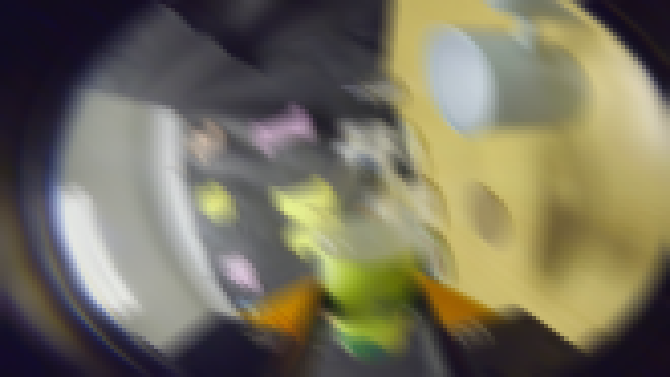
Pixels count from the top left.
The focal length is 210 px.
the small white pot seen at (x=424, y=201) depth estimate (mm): 445
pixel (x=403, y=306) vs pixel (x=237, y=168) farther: pixel (x=237, y=168)
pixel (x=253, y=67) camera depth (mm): 837
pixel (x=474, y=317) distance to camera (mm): 64
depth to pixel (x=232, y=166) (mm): 957
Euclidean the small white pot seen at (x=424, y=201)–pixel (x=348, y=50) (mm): 861
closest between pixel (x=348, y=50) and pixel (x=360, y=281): pixel (x=360, y=281)
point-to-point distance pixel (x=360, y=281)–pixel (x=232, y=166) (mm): 1028
